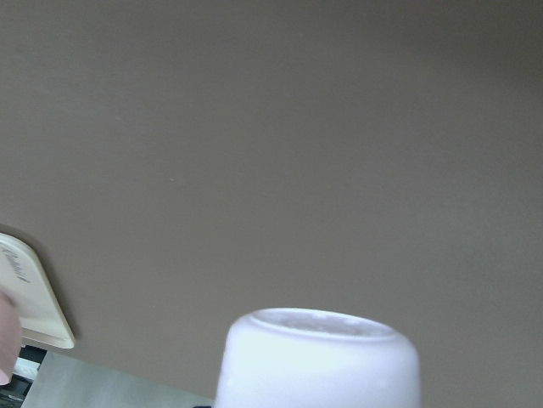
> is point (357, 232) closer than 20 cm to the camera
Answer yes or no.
no
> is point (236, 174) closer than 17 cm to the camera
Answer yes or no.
no
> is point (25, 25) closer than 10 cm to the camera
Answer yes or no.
no
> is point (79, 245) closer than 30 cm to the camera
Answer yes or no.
no
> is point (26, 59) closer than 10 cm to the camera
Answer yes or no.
no
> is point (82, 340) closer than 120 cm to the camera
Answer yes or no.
yes
